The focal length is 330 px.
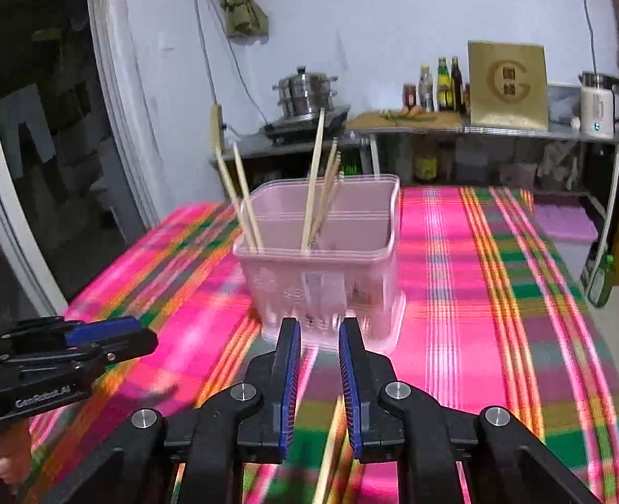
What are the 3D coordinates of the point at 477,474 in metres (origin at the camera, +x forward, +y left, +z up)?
(0.055, -0.038, -0.052)

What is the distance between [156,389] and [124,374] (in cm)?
5.9

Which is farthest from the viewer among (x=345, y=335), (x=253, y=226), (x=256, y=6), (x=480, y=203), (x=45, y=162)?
(x=45, y=162)

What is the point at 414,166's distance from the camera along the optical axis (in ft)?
4.73

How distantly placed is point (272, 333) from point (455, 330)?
0.19 m

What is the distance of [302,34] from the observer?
1412 mm

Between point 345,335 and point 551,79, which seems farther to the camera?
point 551,79

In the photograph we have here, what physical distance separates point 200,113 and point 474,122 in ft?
3.75

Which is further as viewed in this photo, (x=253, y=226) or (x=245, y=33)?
(x=245, y=33)

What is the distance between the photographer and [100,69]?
101.3cm

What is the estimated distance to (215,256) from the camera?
53.0 centimetres

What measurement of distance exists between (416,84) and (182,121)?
109.1cm

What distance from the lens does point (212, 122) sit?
1.35 meters

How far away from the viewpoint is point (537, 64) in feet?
2.46

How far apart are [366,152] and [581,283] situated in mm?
1163

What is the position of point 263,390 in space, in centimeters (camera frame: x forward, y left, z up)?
(8.1, 1.2, -3.7)

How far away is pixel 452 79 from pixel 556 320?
1.35m

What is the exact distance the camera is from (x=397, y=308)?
331mm

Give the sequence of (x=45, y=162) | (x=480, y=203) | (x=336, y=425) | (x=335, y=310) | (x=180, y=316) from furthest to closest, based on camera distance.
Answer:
(x=45, y=162)
(x=480, y=203)
(x=180, y=316)
(x=335, y=310)
(x=336, y=425)

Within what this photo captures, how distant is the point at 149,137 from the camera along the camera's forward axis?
3.756 feet

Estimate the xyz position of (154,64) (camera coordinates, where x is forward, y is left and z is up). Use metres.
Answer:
(1.053, 0.636, 0.756)

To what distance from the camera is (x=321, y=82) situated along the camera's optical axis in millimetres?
1270
